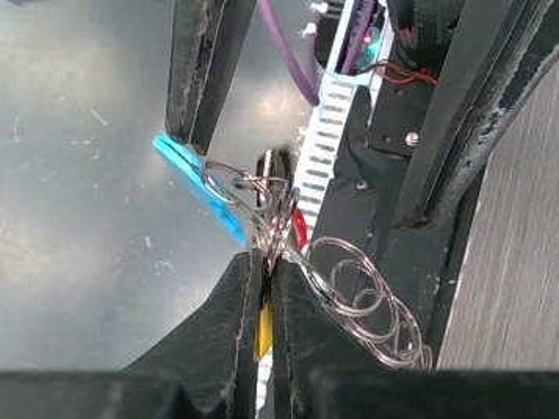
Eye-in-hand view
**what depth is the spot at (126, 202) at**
roughly 50.4 cm

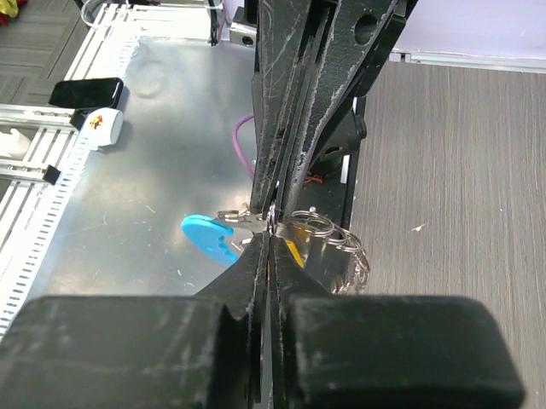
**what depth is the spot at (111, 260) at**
roughly 52.0 cm

